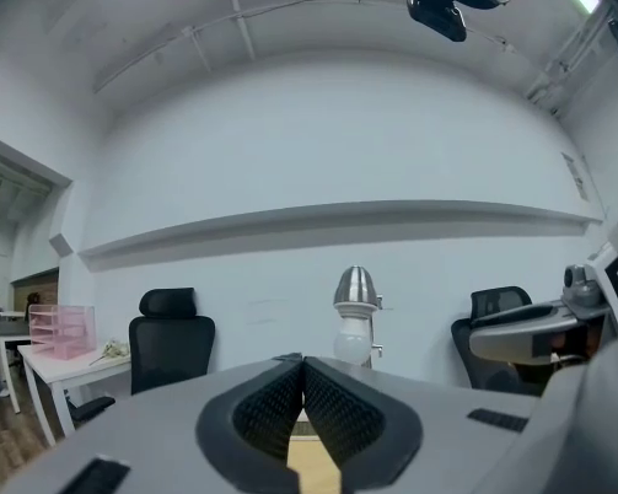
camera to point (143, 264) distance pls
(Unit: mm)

970mm

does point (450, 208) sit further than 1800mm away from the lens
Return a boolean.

False

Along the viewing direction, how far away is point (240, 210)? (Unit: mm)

840mm

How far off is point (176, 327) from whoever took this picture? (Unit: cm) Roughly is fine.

76cm

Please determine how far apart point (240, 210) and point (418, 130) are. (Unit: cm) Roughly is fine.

110cm

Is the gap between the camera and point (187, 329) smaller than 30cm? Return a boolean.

False

